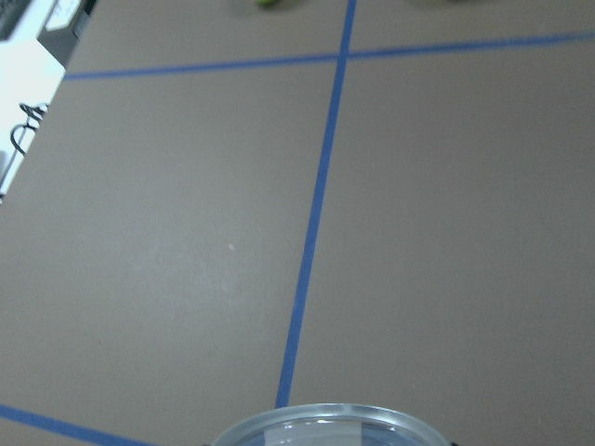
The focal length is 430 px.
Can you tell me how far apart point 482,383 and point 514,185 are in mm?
171

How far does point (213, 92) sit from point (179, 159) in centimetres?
10.2

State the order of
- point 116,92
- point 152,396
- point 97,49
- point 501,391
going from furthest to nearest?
point 97,49 > point 116,92 > point 152,396 > point 501,391

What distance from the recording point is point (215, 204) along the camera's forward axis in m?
0.46

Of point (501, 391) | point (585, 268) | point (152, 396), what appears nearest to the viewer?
point (501, 391)

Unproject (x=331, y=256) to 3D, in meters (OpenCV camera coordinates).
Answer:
(0.031, 0.029, 0.391)

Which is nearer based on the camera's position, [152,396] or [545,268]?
[545,268]

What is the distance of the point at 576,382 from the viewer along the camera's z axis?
297 millimetres

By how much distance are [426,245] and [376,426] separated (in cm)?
23.4

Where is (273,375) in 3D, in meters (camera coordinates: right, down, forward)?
(-0.020, 0.124, 0.355)

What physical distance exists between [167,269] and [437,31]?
391 millimetres

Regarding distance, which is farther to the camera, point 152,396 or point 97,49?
point 97,49

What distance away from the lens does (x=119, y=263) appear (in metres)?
0.45

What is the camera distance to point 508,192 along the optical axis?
37.4 cm

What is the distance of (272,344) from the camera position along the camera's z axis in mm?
368

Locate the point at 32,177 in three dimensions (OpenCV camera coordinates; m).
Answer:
(-0.343, -0.062, 0.556)

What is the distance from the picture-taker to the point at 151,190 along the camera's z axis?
1.606 feet

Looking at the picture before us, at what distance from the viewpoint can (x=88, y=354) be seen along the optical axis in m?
0.41

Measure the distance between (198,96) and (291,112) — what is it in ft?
0.44

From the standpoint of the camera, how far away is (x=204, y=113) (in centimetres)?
52.4

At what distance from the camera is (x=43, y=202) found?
528 millimetres

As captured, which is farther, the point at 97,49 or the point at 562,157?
the point at 97,49

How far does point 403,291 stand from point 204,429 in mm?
197
